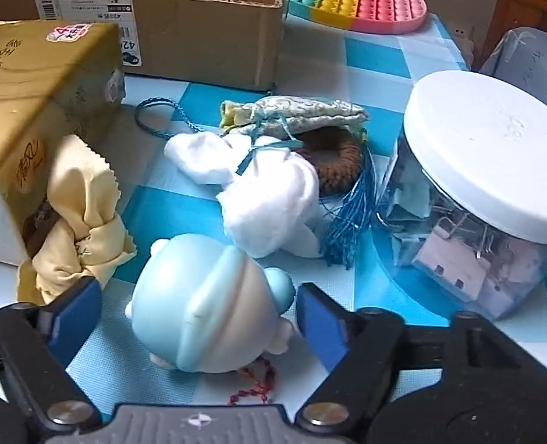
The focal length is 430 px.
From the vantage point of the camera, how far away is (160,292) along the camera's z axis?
0.125 m

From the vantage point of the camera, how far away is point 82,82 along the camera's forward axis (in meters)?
0.186

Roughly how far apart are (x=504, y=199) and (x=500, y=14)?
103.1cm

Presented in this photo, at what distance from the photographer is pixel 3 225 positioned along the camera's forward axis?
14.4cm

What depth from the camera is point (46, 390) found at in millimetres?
59

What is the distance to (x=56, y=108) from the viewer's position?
0.542ft

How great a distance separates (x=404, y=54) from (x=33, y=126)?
1.053ft

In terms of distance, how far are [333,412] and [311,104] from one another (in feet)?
0.584

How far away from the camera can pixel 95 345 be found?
0.152m

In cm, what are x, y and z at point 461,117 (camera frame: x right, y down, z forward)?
(7.9, -4.1, 16.3)

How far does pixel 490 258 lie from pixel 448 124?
54 mm

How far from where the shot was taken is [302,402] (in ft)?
0.493

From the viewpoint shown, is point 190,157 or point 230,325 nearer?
point 230,325

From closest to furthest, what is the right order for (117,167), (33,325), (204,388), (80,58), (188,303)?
(33,325)
(188,303)
(204,388)
(80,58)
(117,167)

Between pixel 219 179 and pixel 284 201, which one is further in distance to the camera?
pixel 219 179

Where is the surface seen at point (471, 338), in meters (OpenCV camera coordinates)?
(0.045, 0.026, 0.088)

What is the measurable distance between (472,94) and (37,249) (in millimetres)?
204

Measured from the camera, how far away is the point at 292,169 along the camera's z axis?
0.560 feet

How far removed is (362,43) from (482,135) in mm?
239

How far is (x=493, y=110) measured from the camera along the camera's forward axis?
0.171 m

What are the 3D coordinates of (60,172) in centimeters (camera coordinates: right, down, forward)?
(-8.2, -1.9, 15.3)

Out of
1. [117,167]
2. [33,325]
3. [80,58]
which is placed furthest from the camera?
[117,167]

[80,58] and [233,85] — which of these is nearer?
[80,58]
